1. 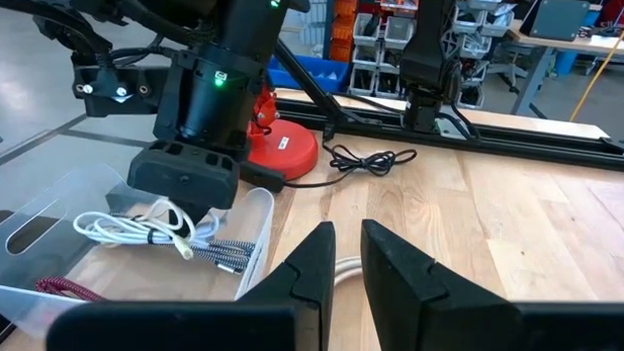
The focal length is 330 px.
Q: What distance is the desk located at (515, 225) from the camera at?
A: Approximately 40.0 cm
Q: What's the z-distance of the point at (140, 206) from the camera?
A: Approximately 38.7 cm
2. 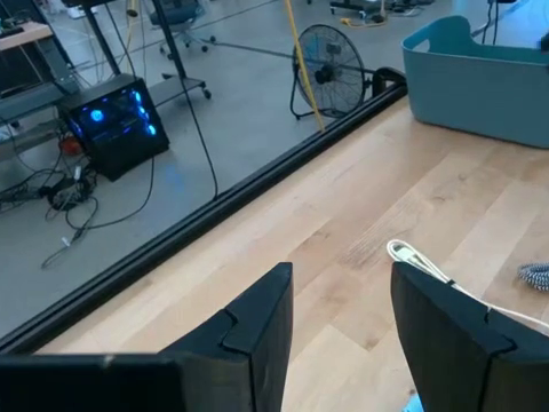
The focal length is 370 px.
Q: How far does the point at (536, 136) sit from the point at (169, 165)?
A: Approximately 226.8 cm
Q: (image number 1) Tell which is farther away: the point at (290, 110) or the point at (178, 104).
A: The point at (290, 110)
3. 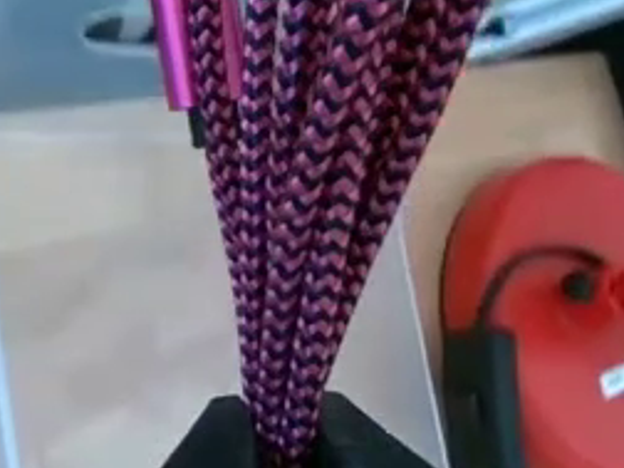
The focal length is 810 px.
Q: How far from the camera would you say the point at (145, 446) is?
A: Approximately 24.3 cm
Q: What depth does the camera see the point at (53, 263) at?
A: Approximately 23.9 cm
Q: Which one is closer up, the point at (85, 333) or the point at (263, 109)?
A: The point at (263, 109)
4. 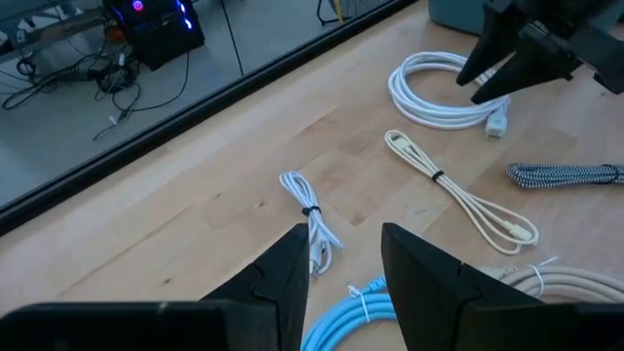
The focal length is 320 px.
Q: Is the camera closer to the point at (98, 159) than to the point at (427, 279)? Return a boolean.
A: False
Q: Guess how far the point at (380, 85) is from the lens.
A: Approximately 43.3 cm
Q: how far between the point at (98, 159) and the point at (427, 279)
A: Approximately 41.6 cm
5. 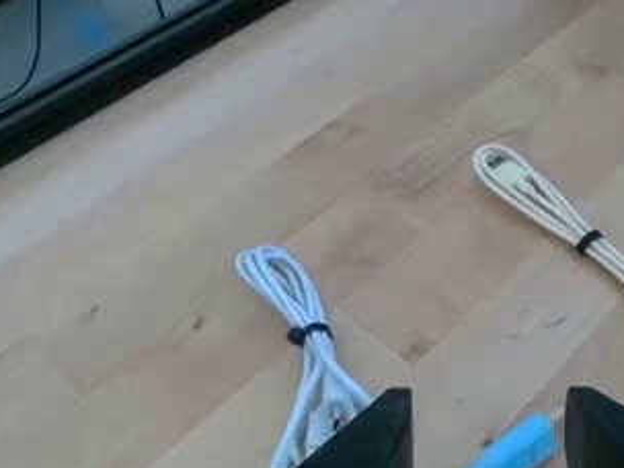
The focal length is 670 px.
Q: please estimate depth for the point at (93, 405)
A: Approximately 28.9 cm
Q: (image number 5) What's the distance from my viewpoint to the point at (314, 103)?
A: Approximately 39.5 cm
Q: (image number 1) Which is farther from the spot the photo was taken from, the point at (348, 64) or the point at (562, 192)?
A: The point at (348, 64)
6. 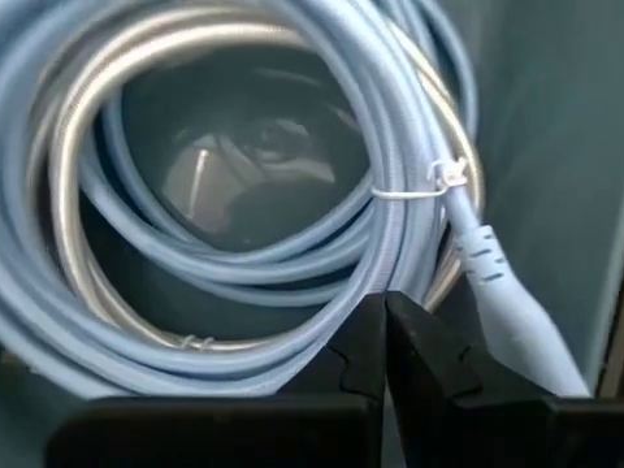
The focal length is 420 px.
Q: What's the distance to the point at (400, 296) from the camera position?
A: Approximately 9.9 cm
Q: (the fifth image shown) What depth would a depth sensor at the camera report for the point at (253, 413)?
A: Approximately 27.2 cm
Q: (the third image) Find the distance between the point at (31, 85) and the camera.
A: Approximately 23.4 cm
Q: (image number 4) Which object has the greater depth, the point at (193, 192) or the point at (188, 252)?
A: The point at (193, 192)
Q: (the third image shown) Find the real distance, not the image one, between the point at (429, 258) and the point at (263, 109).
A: Approximately 25.9 cm
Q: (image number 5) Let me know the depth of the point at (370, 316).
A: Approximately 29.2 cm
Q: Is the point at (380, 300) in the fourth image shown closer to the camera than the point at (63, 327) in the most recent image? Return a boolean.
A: False
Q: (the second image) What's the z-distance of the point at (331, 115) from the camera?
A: Approximately 245.5 cm
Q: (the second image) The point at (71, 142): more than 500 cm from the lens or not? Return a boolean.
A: False
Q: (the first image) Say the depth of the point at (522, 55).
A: Approximately 345.9 cm
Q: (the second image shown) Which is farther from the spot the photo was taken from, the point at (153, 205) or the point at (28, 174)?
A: The point at (28, 174)
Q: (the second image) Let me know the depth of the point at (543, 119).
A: Approximately 44.1 cm
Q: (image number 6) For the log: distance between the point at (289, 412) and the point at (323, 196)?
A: Approximately 12.6 cm
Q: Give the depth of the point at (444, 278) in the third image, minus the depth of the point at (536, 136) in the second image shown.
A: -12.7 cm
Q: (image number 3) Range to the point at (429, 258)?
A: Approximately 33.8 cm
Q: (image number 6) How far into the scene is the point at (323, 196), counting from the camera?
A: Approximately 15.6 cm
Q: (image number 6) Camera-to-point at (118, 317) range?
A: Approximately 14.9 cm
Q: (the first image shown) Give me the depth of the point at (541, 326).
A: Approximately 3.4 cm
